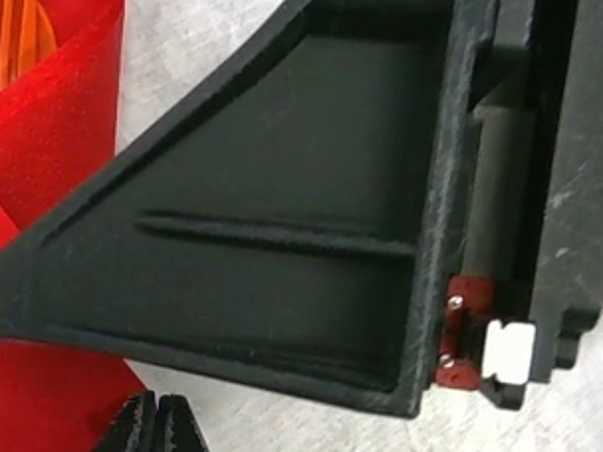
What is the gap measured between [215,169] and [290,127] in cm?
1.4

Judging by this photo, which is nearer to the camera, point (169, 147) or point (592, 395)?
point (169, 147)

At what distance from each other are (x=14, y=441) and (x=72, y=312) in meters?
0.030

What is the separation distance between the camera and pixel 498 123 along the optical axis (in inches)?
5.14

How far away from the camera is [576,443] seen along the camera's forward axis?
281 millimetres

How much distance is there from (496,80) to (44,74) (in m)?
0.107

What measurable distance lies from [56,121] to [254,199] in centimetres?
7.3

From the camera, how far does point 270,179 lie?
0.130 metres

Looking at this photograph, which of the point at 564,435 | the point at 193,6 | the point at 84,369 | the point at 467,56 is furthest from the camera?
the point at 564,435

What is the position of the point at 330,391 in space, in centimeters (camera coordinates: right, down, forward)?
(0.4, 2.5, 11.6)

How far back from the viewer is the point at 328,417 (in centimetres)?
23.4

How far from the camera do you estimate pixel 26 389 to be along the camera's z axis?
0.142 metres

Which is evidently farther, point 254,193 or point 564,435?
point 564,435

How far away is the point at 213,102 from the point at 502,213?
0.050 metres

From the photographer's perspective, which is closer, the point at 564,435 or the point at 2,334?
the point at 2,334

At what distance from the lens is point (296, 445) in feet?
0.746

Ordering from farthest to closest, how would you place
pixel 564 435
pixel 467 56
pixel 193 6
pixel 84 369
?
pixel 564 435 > pixel 193 6 > pixel 84 369 > pixel 467 56

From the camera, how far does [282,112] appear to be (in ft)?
0.426

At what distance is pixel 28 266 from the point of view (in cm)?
13.1

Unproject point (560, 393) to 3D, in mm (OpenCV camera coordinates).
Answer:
(89, 59, 280)

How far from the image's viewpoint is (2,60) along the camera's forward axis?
18.7cm

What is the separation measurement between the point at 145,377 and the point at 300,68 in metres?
0.110

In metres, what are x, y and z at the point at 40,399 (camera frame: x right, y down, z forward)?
(-0.050, 0.033, 0.141)
